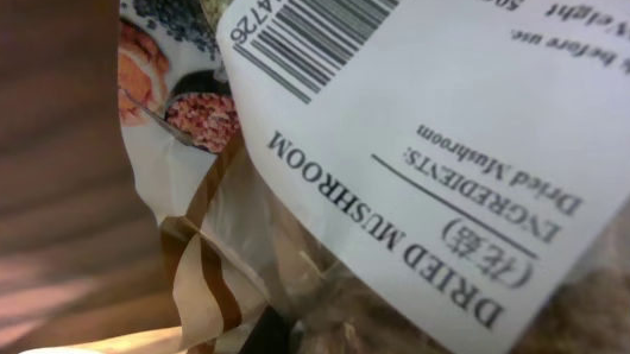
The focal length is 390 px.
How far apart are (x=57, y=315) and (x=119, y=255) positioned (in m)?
0.023

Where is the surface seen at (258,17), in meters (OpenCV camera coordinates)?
(-0.009, -0.024, 0.060)

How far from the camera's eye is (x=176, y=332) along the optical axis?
0.288 ft

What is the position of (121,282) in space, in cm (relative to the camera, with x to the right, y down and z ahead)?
(-4.4, 2.4, 8.8)

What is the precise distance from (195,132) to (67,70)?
2.6 centimetres

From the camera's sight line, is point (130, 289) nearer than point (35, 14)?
No

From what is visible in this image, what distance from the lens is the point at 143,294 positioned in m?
0.089

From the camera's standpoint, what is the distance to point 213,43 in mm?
65

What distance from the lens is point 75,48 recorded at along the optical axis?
6.9 cm

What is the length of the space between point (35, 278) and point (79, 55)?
0.052 meters

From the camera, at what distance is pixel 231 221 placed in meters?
0.076

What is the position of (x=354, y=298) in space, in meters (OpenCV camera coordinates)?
(0.006, 0.019, 0.061)

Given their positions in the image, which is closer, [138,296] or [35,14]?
[35,14]

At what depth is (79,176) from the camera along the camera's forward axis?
0.078 meters

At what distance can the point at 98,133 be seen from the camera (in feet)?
0.246

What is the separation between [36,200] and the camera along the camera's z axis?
0.080m

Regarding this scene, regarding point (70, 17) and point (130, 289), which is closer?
point (70, 17)

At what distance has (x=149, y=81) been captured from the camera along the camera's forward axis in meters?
0.067
